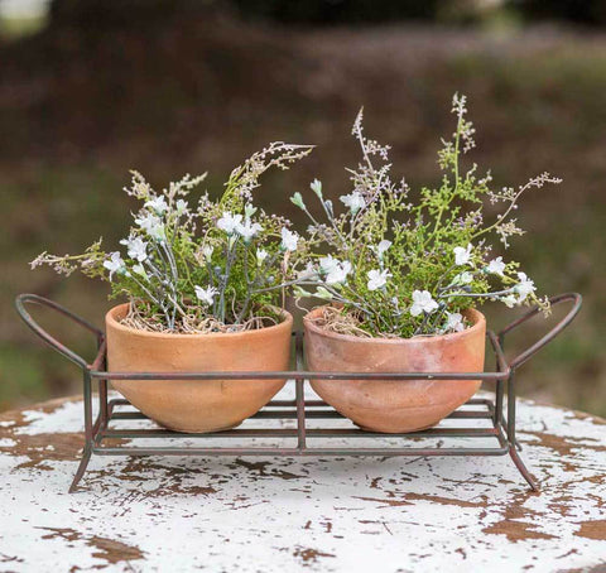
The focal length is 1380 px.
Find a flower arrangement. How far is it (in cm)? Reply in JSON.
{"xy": [198, 254], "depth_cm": 93.0}
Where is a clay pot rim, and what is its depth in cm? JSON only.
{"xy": [201, 336], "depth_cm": 89.1}
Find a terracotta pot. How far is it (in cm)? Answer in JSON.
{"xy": [200, 359], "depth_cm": 89.5}
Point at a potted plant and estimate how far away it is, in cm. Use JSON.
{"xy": [408, 283], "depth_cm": 92.8}
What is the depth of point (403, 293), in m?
0.921
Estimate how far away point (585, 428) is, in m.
1.067
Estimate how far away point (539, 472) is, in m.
0.965
